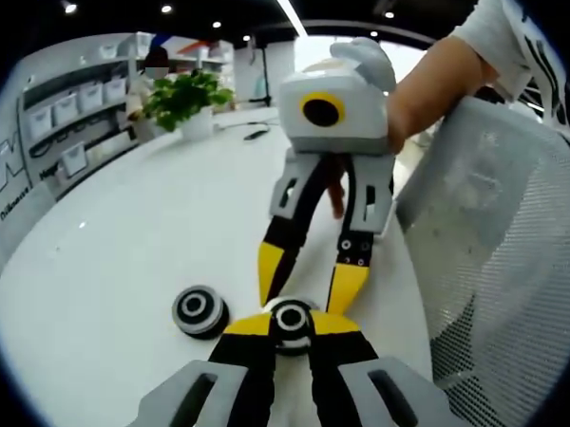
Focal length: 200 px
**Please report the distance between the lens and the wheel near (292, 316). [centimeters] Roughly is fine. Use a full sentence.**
The camera is separated from the wheel near (292, 316) by 12 cm.

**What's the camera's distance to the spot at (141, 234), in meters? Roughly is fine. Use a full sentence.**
The z-distance from the camera to the spot at (141, 234) is 0.23 m.

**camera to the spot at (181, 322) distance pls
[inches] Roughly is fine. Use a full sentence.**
The spot at (181, 322) sits 5 in from the camera.

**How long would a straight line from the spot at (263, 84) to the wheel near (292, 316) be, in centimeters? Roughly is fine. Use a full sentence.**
The actual distance between the spot at (263, 84) and the wheel near (292, 316) is close to 215 cm.

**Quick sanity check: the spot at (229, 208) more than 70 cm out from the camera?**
nope

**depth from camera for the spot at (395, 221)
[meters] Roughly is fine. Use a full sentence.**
From the lens, the spot at (395, 221) is about 0.22 m away.

